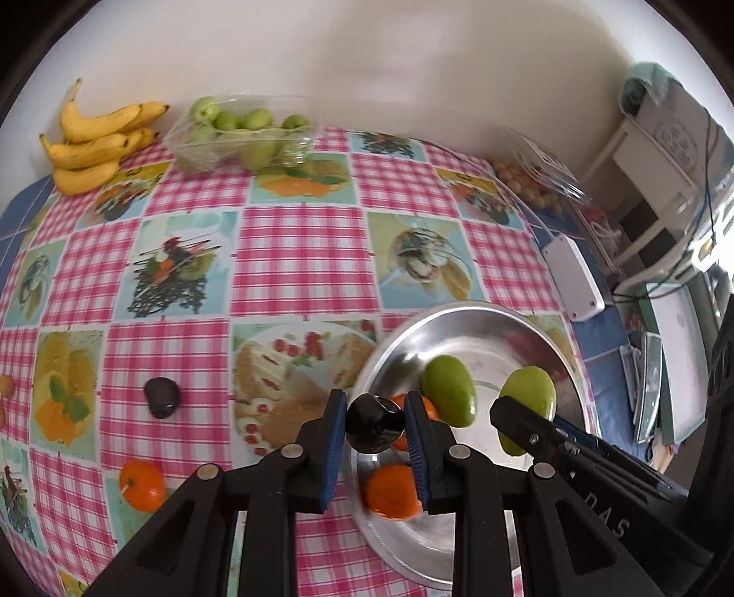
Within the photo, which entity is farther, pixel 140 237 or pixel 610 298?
pixel 610 298

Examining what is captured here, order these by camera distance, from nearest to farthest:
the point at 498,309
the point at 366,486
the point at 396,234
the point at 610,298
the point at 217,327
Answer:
1. the point at 366,486
2. the point at 217,327
3. the point at 498,309
4. the point at 396,234
5. the point at 610,298

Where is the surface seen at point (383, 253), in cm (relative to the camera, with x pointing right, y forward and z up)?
(1.1, 26.9, 6.8)

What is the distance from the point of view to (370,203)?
293 millimetres

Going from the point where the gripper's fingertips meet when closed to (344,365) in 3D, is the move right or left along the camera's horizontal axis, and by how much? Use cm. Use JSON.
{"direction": "left", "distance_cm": 2.1}

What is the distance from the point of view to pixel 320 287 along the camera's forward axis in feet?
0.775

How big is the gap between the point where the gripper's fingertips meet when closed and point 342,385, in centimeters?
7.9

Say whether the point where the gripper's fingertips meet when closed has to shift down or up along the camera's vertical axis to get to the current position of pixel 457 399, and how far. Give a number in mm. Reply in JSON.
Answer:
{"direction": "down", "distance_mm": 19}

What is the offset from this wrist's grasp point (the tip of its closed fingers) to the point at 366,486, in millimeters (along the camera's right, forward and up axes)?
(-3, 22, -66)

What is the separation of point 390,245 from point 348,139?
0.214 metres

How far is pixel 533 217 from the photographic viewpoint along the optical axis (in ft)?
1.245

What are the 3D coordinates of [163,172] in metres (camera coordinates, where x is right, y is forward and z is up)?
(-0.271, 0.253, 0.196)

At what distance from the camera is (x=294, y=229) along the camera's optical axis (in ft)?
0.835

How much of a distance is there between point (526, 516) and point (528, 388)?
94mm

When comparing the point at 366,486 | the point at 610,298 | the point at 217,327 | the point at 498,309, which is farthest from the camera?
the point at 610,298

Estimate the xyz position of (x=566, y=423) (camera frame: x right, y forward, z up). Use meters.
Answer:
(0.120, 0.136, -0.062)

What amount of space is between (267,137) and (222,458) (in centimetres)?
29.7

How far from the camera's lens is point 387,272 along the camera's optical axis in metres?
0.260

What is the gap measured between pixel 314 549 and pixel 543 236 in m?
0.481

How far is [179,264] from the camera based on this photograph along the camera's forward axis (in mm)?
210

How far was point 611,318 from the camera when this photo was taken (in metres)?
0.346

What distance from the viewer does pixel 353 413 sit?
119mm

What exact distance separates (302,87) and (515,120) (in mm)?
372

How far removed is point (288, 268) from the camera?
0.776ft

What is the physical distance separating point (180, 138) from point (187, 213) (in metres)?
0.103

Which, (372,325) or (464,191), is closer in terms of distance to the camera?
(372,325)

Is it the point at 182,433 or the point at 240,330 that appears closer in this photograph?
the point at 182,433
